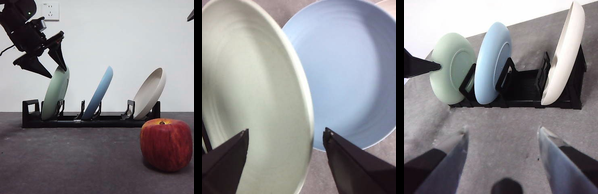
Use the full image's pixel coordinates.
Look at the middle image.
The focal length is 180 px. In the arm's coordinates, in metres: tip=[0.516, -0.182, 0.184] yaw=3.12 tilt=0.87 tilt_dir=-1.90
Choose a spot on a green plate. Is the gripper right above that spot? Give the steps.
Green plate: pixel (243, 80)
Where the gripper would land: (273, 144)
Offset right in the image ≈ -0.031 m
Offset up in the image ≈ 0.064 m
Image right, in the arm's axes = (cos(yaw), sin(yaw)) = (cos(3.12), sin(3.12)) = (-1.000, 0.022)
Image up, in the arm's axes = (-sin(yaw), cos(yaw)) = (-0.022, -1.000)
Move = offset right × image right + offset up × image up = -0.031 × (-1.000, 0.022) + 0.064 × (-0.022, -1.000) = (0.030, -0.065) m
Goal = tip + move = (0.516, -0.182) + (0.030, -0.065) = (0.546, -0.247) m
Length of the move = √(0.030² + (-0.065)²) = 0.072 m
Lined up (within 0.02 m)? 0.072 ≥ 0.02, so no
